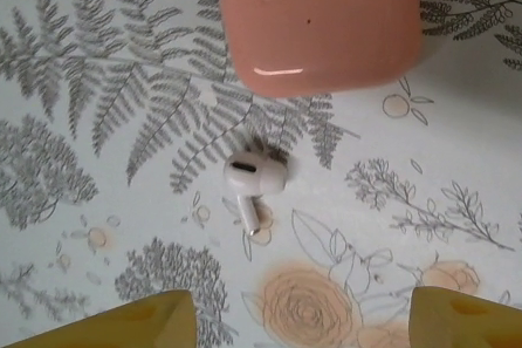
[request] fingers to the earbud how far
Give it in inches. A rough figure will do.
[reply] Estimated at 3 inches.
